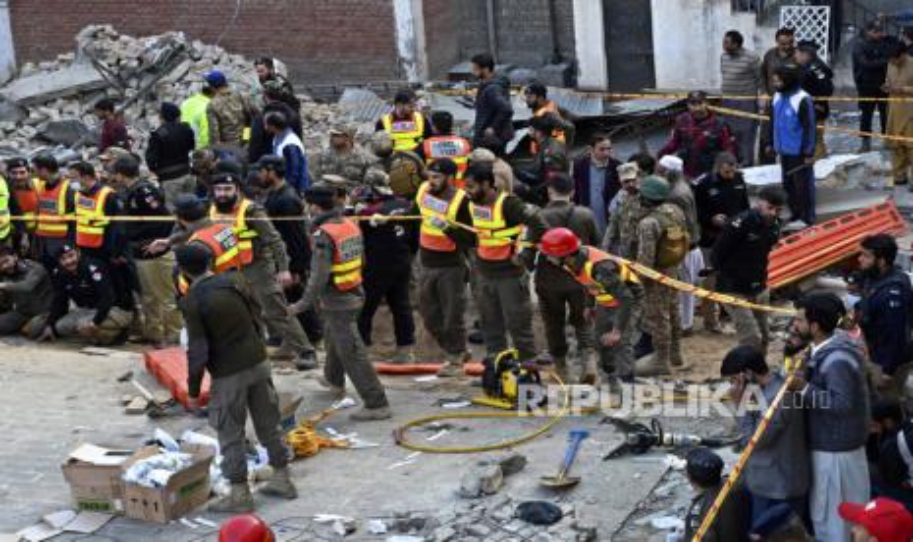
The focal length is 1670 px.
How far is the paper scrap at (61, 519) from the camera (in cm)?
1123.4
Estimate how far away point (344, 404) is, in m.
13.30
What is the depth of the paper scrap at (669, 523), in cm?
1046.1
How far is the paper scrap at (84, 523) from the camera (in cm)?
1118.0
